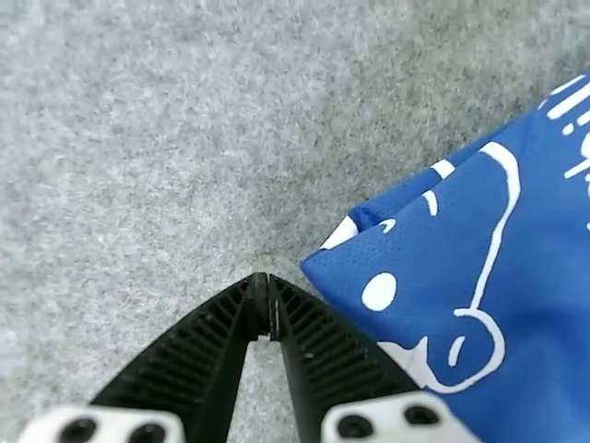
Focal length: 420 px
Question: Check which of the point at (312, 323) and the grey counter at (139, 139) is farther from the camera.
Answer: Ranking the point at (312, 323) and the grey counter at (139, 139) by depth, the farther comes out as the grey counter at (139, 139).

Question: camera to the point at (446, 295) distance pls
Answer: The photo places the point at (446, 295) at a depth of 4.7 inches.

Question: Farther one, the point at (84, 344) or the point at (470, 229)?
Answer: Depth comparison of the point at (84, 344) and the point at (470, 229): the farther is the point at (84, 344).

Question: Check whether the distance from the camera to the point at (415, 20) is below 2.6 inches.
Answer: No

